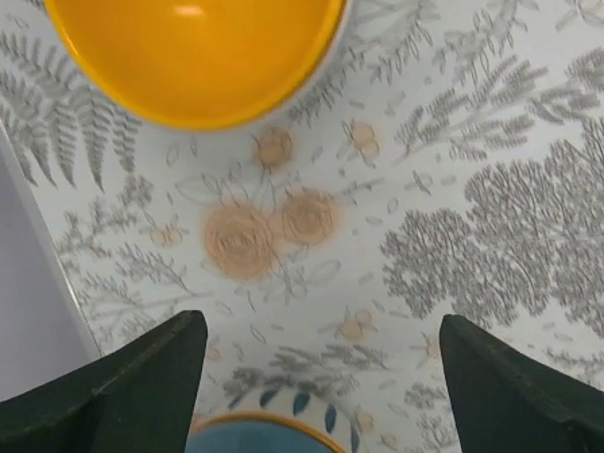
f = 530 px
real distance point (569, 363) to point (313, 308):
137 millimeters
camera-to-point (313, 308) distance:
290 millimeters
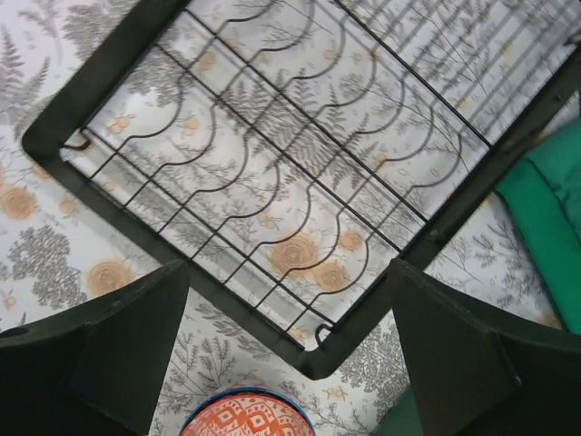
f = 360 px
real distance point (564, 103) to point (395, 34):
150 millimeters
camera-to-point (564, 103) distance:
272 millimeters
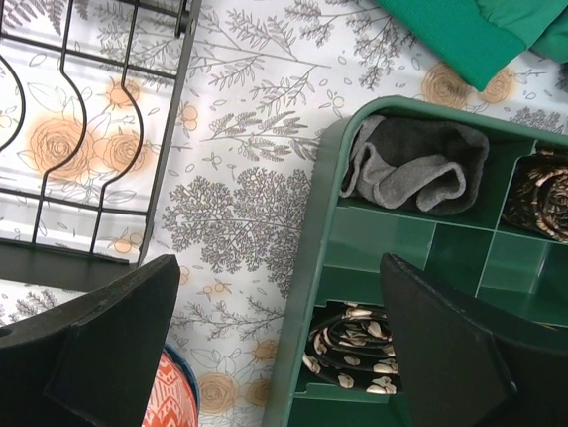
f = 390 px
real distance point (422, 404) to point (81, 63):
270 millimeters
camera-to-point (427, 379) distance:
99 millimeters
